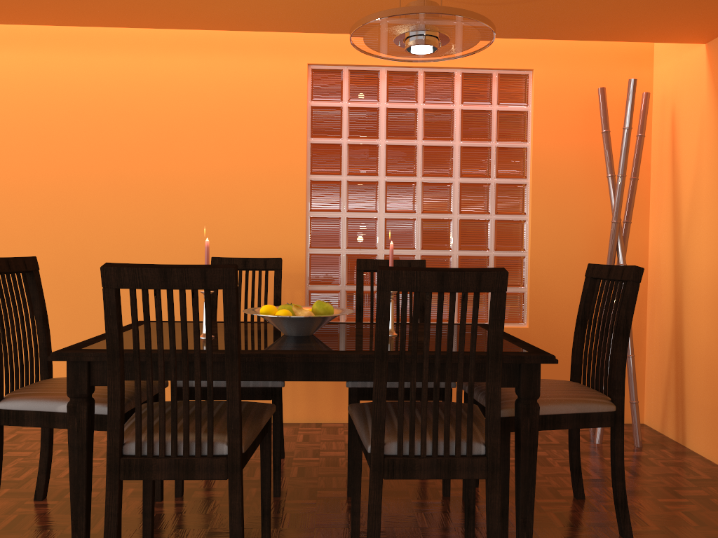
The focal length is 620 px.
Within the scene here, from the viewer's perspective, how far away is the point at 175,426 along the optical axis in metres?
1.36

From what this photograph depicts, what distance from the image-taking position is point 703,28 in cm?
241

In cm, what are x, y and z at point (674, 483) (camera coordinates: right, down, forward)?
(115, 78, 227)

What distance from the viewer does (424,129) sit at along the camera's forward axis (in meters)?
2.99

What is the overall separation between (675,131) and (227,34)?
2.11 m

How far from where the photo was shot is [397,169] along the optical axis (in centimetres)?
299

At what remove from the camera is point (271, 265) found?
97.2 inches

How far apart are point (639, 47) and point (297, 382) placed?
7.58 ft

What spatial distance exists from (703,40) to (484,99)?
0.93 metres

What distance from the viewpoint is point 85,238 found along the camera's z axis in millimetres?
2922

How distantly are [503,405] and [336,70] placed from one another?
187 cm

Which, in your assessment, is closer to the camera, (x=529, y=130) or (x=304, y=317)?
(x=304, y=317)

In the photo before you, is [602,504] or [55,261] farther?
[55,261]

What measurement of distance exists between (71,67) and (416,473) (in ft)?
8.29

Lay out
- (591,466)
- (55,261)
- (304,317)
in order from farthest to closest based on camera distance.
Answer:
1. (55,261)
2. (591,466)
3. (304,317)

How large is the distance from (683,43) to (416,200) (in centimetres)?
136

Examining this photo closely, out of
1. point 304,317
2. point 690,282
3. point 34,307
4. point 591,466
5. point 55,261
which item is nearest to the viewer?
point 304,317

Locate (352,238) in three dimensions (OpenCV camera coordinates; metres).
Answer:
(-0.03, -0.15, 2.99)

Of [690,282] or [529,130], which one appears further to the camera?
[529,130]

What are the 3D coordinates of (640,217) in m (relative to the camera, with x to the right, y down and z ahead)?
(1.37, -0.25, 3.03)

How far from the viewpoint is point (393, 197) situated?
118 inches

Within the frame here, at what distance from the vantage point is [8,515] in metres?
1.92

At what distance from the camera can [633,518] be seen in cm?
196
